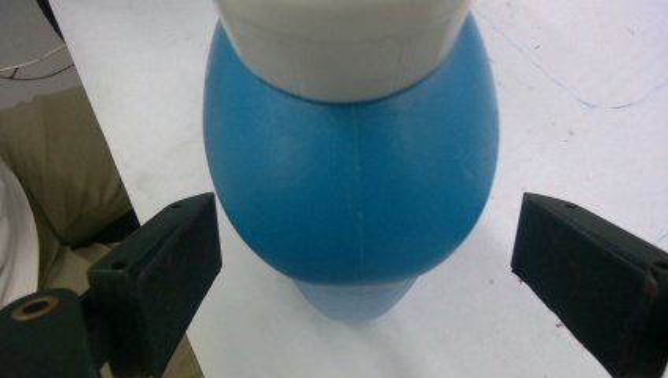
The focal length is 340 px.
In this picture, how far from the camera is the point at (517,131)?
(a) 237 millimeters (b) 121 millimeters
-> (a) 237 millimeters
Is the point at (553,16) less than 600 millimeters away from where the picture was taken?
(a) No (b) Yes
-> (b) Yes
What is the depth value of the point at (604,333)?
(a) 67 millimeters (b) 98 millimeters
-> (a) 67 millimeters
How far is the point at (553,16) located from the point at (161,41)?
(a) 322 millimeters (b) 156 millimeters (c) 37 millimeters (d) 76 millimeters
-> (a) 322 millimeters
